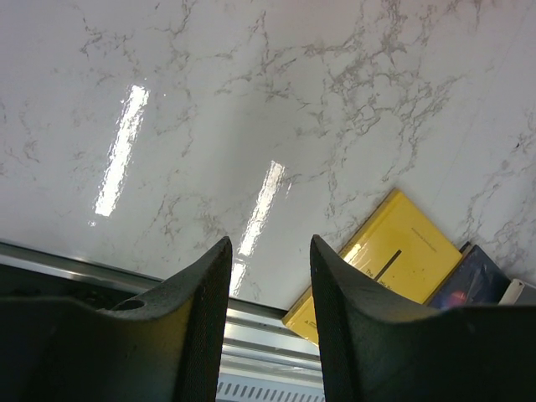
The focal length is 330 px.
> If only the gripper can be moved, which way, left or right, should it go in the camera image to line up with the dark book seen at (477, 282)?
Right
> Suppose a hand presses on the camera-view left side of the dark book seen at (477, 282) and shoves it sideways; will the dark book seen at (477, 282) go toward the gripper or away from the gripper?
Away from the gripper
